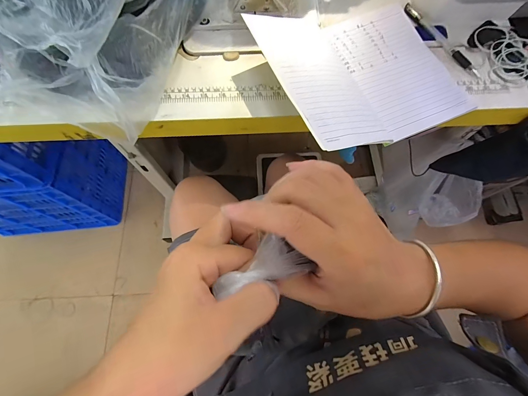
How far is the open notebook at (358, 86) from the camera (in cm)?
36.4
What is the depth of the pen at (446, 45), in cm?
41.4
